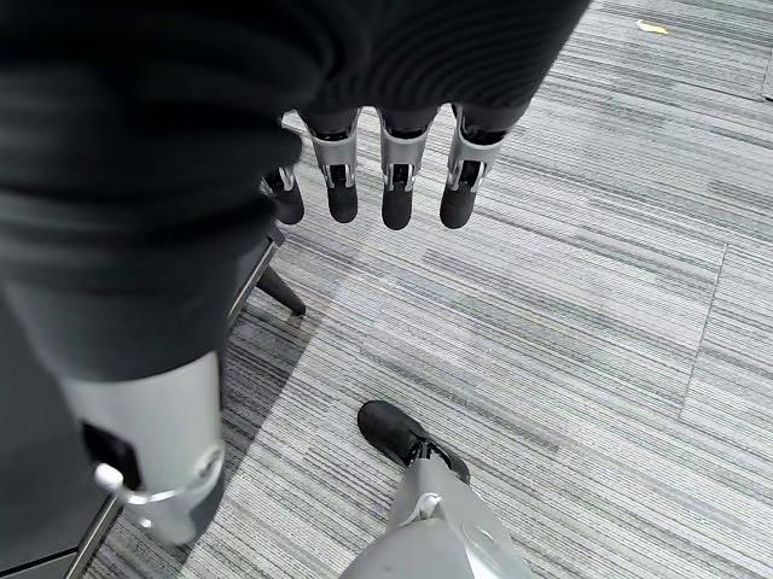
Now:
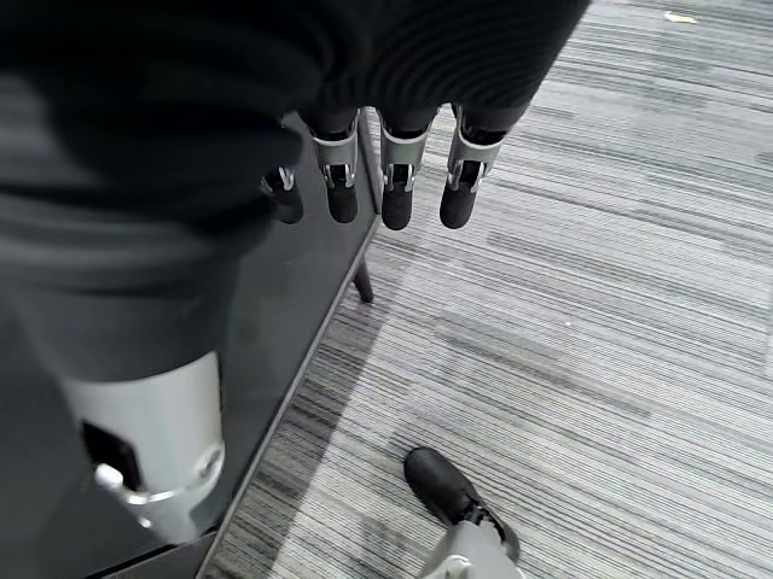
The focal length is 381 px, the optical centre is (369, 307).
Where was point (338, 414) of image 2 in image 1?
[258, 426]
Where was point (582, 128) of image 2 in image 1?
[533, 145]
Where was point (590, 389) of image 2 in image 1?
[502, 418]
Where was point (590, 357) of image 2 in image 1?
[507, 386]
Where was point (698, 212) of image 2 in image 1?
[637, 242]
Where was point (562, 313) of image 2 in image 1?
[486, 338]
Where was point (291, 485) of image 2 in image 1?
hidden
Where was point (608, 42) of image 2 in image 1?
[572, 51]
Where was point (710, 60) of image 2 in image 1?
[676, 76]
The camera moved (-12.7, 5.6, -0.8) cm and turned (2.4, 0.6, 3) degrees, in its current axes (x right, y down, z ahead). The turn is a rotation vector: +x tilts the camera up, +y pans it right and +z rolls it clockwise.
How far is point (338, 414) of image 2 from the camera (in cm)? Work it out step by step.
In image 1: (258, 426)
Lens distortion: small
With the camera's turn undone = (258, 426) rotated by (-2.4, -0.6, -3) degrees = (259, 450)
Disparity in x = 259 - 338 = -79 px
Pixels from centre = 259 - 369 = -110 px
Depth = (focal length × move right - pixels from centre × move ahead) / disparity = (381 × (-12.7) - (-110) × (-0.8)) / (-79) = (-4838.7 - 88) / (-79) = -4926.7 / (-79) = 62.4 cm
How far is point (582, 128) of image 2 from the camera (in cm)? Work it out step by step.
In image 1: (533, 145)
Lens distortion: small
With the camera's turn undone = (533, 145) rotated by (-2.4, -0.6, -3) degrees = (517, 156)
Disparity in x = 517 - 582 = -65 px
Pixels from centre = 517 - 369 = 148 px
Depth = (focal length × move right - pixels from centre × move ahead) / disparity = (381 × (-12.7) - 148 × (-0.8)) / (-65) = (-4838.7 - (-118.4)) / (-65) = -4720.3 / (-65) = 72.6 cm
